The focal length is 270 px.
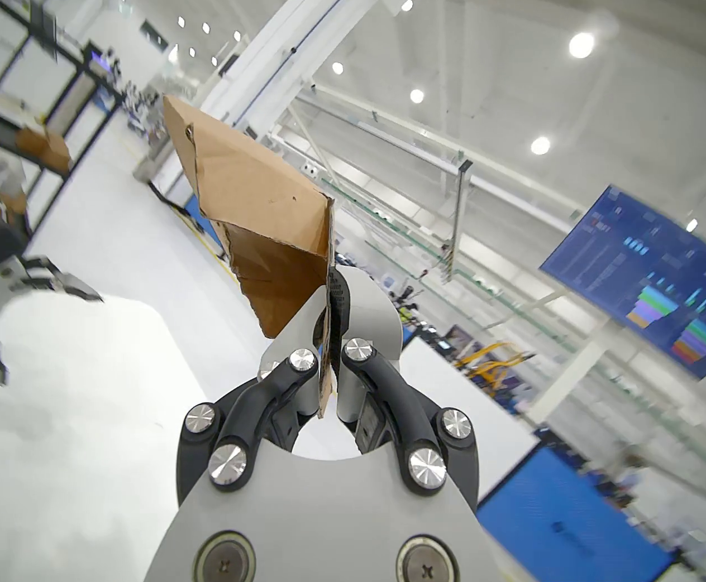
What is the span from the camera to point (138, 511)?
32.8 centimetres

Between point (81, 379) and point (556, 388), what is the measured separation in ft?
11.710

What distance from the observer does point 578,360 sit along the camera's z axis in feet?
9.200

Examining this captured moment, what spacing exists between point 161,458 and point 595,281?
335.2 cm

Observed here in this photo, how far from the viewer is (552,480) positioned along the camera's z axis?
2262mm

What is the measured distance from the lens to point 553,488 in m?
2.246

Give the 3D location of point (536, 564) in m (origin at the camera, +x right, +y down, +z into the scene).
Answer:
(1.569, 2.311, 2.146)

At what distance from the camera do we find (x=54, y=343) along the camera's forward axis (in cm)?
41.7

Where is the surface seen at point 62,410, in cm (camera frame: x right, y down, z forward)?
(-44.0, 18.2, 35.1)

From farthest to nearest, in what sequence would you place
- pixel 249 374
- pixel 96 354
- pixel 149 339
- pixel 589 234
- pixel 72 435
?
pixel 589 234, pixel 249 374, pixel 149 339, pixel 96 354, pixel 72 435

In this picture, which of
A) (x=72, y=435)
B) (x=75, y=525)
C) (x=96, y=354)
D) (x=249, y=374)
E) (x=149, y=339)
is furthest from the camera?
(x=249, y=374)

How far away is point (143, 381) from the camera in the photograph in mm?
499

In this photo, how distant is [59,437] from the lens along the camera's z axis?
12.71 inches

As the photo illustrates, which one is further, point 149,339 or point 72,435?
point 149,339

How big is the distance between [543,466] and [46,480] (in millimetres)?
3139

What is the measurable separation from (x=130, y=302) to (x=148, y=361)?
8.28 inches

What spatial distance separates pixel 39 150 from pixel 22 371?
1.091 meters

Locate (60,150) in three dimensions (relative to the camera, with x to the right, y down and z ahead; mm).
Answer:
(-1181, -569, 910)

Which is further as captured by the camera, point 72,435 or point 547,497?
point 547,497

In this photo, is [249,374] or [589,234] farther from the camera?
[589,234]

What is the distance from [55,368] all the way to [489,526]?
10.589ft

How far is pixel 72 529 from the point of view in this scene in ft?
0.850

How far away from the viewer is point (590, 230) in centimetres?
256.8
